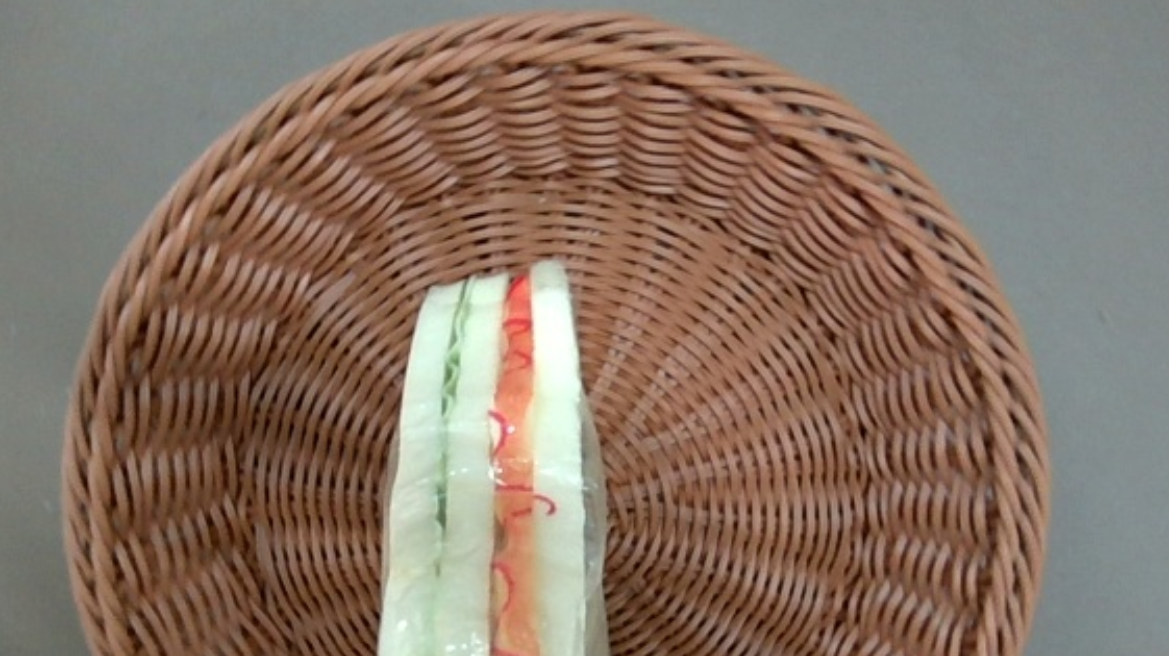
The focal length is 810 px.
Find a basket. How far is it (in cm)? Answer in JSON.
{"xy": [809, 375], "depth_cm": 27.1}
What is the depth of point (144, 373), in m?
0.243
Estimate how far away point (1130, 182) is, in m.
0.274
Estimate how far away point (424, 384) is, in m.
0.228
